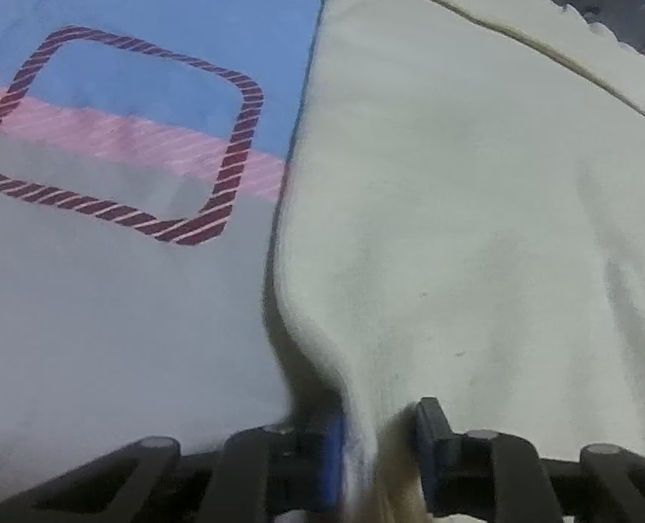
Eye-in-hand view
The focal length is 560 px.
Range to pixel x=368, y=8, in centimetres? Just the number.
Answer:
32
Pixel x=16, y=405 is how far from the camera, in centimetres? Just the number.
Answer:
12
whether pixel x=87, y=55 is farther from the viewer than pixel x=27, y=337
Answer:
Yes
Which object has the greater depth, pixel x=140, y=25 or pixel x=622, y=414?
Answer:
pixel x=140, y=25
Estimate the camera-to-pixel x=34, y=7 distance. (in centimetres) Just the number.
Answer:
22
